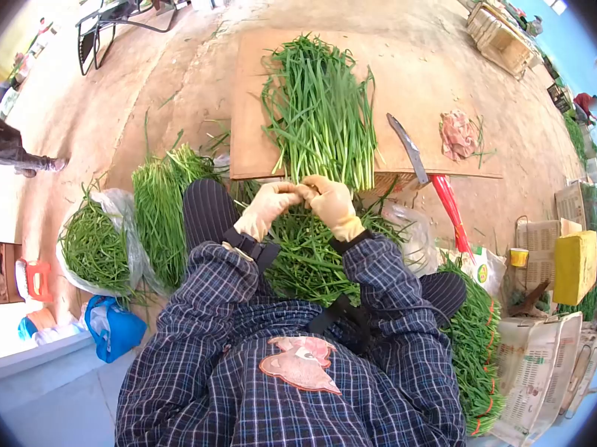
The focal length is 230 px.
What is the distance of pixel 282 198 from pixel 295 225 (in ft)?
0.909

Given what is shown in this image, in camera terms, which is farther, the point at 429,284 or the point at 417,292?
the point at 429,284

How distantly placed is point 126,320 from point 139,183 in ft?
2.027

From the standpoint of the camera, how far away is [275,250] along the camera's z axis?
409 millimetres

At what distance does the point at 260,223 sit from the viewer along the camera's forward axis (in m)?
0.390

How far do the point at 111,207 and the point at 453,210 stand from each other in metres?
1.234

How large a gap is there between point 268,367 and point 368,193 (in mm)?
599

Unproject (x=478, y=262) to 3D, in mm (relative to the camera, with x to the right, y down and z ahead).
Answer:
(980, 209, 948)

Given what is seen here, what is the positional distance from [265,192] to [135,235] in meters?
0.741

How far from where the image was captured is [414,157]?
0.544m

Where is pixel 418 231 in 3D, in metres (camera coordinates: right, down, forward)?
(0.396, 0.025, 0.681)

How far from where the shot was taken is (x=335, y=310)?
1.442 feet

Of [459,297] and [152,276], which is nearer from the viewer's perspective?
[459,297]

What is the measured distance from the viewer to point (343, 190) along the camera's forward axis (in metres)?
0.389

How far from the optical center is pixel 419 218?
66.9 centimetres

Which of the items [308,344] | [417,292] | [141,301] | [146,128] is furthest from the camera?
[146,128]

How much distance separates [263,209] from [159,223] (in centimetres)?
60.2

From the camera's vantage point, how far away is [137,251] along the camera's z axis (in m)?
0.783

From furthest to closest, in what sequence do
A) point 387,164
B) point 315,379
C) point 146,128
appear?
point 146,128 → point 387,164 → point 315,379

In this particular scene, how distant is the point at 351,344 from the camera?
40.6cm

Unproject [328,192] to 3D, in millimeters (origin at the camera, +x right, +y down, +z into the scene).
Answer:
(51, -53, 385)

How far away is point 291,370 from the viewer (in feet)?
0.657

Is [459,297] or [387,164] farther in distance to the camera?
[387,164]
